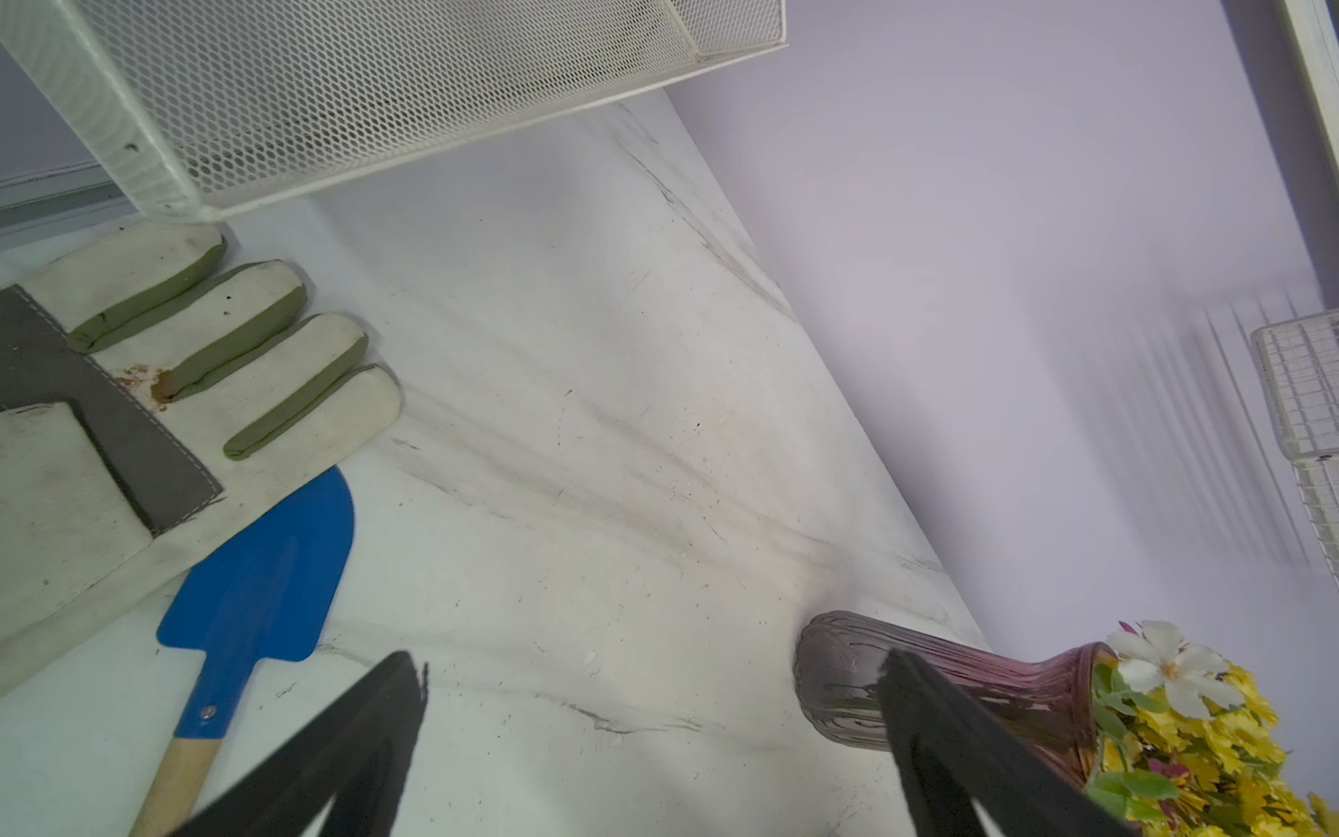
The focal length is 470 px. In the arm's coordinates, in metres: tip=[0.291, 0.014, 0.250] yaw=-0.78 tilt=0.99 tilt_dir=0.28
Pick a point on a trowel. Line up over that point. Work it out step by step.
Trowel: pixel (253, 602)
Where the gripper would land: (416, 622)
Error right in the image ≈ -0.077 m
Error up in the image ≈ 0.011 m
Image right, in the arm's axes = (cos(yaw), sin(yaw)) = (cos(-0.78), sin(-0.78)) = (0.711, -0.703)
Image up, in the arm's axes = (-sin(yaw), cos(yaw)) = (0.703, 0.711)
Move = error right · image right + error up · image up = -0.077 · (0.711, -0.703) + 0.011 · (0.703, 0.711) = (-0.047, 0.062) m
New position = tip + move = (0.291, 0.014) + (-0.047, 0.062) = (0.244, 0.076) m
Length of the move = √((-0.047)² + 0.062²) = 0.078 m
Lined up already (within 0.02 m)? 0.078 ≥ 0.02, so no
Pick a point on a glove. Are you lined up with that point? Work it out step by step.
Glove: pixel (109, 434)
Where the gripper would land: (416, 622)
Error right in the image ≈ -0.145 m
Error up in the image ≈ 0.081 m
Image right, in the arm's axes = (cos(yaw), sin(yaw)) = (cos(-0.78), sin(-0.78)) = (0.711, -0.703)
Image up, in the arm's axes = (-sin(yaw), cos(yaw)) = (0.703, 0.711)
Move = error right · image right + error up · image up = -0.145 · (0.711, -0.703) + 0.081 · (0.703, 0.711) = (-0.046, 0.160) m
New position = tip + move = (0.291, 0.014) + (-0.046, 0.160) = (0.245, 0.174) m
Length of the move = √((-0.046)² + 0.160²) = 0.166 m
Lined up (within 0.02 m)? 0.166 ≥ 0.02, so no
